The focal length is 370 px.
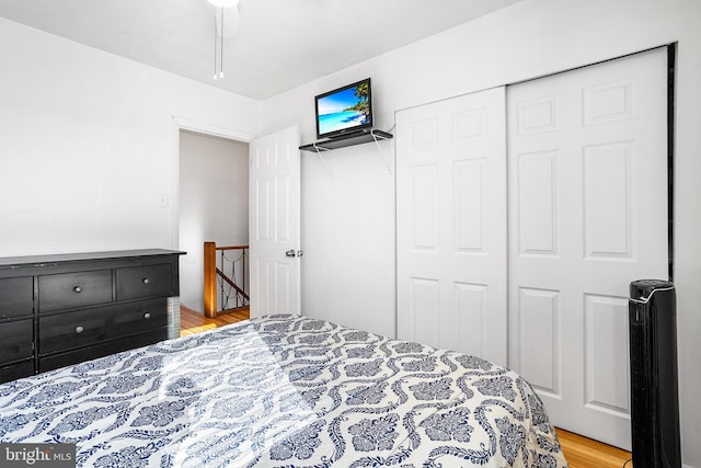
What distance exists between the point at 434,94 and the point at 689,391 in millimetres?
2229

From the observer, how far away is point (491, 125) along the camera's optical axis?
93.1 inches

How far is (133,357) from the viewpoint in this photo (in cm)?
151

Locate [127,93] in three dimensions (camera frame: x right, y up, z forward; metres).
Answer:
(-1.82, 1.14, 2.98)

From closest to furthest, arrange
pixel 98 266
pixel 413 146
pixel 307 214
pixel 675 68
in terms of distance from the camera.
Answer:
1. pixel 675 68
2. pixel 98 266
3. pixel 413 146
4. pixel 307 214

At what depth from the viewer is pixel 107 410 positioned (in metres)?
1.08

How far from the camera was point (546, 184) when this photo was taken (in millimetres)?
2203

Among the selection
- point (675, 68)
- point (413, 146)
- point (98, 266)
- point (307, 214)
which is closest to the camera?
point (675, 68)

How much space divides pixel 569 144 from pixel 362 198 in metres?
1.54

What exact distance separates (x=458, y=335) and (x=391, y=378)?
1.38 metres

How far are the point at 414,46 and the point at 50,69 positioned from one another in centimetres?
262

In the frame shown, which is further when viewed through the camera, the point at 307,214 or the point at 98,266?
the point at 307,214

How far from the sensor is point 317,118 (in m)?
3.13

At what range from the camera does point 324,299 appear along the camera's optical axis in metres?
3.42

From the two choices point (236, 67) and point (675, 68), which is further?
point (236, 67)

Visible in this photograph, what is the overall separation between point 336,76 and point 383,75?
20.3 inches

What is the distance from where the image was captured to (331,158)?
3326mm

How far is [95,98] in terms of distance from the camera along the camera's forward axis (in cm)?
281

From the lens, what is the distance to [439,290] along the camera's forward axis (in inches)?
104

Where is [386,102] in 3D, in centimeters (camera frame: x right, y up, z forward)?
(28, 105, 292)

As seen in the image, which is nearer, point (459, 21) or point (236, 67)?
point (459, 21)

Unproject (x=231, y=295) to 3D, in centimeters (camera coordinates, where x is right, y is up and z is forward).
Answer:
(-190, -98, 584)

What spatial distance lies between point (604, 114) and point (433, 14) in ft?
3.96
